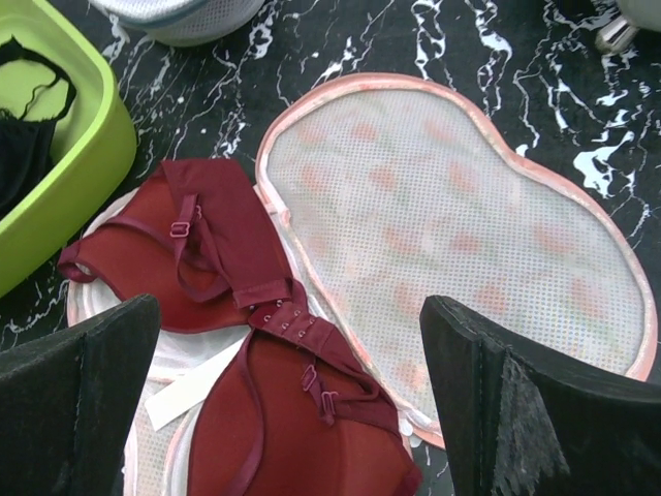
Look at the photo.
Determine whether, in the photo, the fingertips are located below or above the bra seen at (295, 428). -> Above.
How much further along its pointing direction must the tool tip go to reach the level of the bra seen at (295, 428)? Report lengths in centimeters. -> ~1.0 cm.
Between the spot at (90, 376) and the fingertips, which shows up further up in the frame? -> The fingertips.
